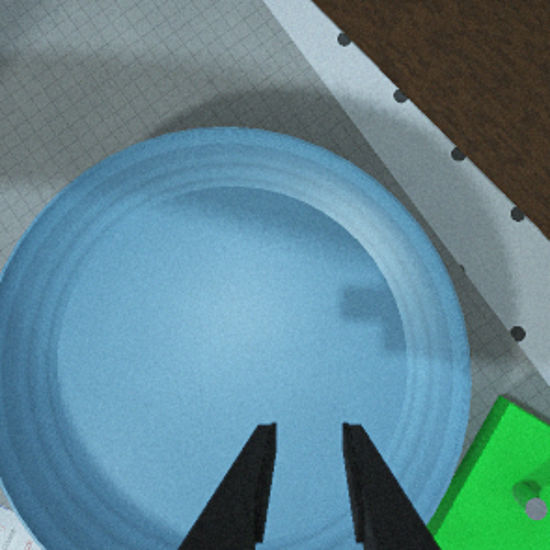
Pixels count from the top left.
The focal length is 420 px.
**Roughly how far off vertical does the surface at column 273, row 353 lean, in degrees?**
90

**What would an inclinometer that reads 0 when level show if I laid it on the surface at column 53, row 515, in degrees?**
44

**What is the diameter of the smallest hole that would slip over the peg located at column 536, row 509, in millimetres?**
11

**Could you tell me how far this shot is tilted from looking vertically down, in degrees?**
8

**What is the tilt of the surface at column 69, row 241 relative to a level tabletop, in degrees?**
37

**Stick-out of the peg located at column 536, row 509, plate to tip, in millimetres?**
17

